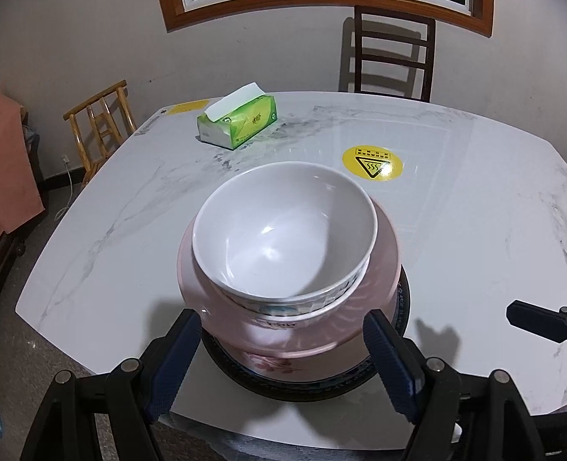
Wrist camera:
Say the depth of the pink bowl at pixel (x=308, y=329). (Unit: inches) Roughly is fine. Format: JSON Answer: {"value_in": 5}
